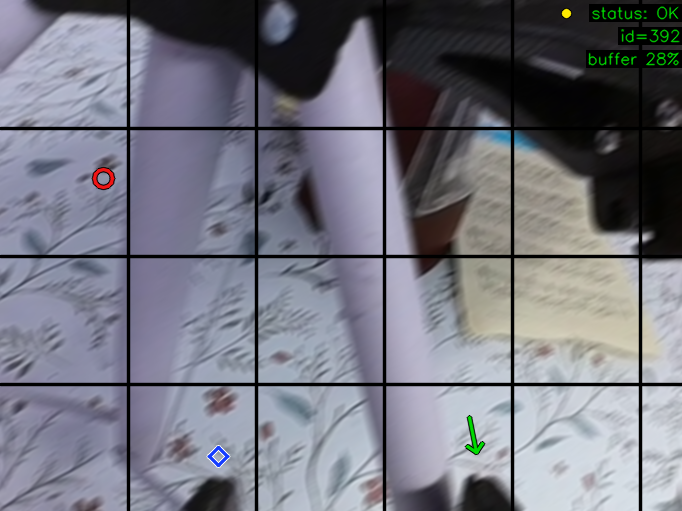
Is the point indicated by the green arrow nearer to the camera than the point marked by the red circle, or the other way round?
The point indicated by the green arrow
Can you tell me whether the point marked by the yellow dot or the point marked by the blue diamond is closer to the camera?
The point marked by the yellow dot
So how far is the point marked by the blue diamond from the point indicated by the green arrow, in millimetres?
Approx. 154 mm
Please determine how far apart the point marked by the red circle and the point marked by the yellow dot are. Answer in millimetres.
Approx. 351 mm
